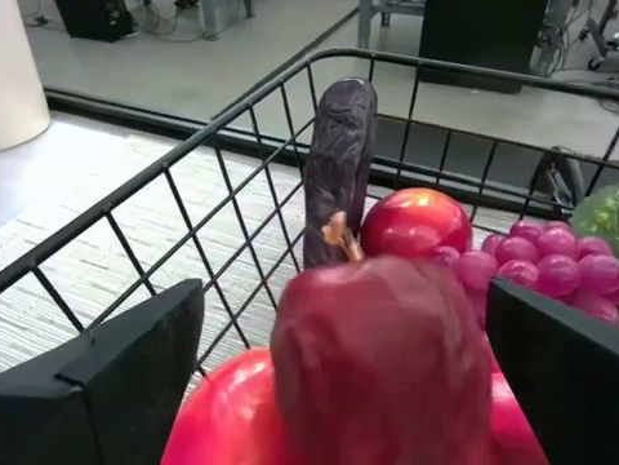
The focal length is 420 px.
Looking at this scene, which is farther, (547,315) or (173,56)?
(173,56)

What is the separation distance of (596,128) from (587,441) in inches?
95.40

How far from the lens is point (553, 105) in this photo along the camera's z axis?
2.20 metres

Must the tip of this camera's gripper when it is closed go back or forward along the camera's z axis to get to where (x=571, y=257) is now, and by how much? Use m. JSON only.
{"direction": "forward", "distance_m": 0.071}

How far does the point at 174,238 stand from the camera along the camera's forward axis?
0.998ft

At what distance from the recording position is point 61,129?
432mm

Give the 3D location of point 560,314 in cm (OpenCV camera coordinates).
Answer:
(5.1, 1.7, 8.4)

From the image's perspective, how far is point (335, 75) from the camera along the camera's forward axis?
2512 millimetres

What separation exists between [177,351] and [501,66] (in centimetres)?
256.6

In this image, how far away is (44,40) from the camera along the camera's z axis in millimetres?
3214

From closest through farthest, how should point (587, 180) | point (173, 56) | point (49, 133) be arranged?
point (587, 180) < point (49, 133) < point (173, 56)

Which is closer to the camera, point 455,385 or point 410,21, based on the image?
point 455,385

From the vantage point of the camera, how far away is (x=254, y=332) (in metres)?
0.24

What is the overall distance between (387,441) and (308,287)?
0.05m

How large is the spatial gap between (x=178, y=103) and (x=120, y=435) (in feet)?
8.07

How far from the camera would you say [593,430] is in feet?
0.24

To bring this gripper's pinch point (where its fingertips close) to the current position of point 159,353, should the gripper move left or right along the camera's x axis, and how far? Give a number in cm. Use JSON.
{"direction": "left", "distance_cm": 4.0}

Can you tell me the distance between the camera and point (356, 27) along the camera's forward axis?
3157mm

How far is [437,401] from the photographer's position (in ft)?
0.36

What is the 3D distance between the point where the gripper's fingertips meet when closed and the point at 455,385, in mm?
36

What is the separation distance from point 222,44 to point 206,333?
312.4cm

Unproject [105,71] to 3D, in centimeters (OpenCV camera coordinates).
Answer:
(-131.6, -103.3, 268.9)

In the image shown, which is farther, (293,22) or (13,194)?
(293,22)

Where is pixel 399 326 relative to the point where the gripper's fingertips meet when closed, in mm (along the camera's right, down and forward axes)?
(12, 7, 3)

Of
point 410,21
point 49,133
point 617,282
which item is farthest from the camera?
point 410,21

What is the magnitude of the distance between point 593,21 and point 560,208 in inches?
116.45

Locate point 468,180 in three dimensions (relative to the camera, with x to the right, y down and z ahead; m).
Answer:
(0.118, -0.039, 0.311)
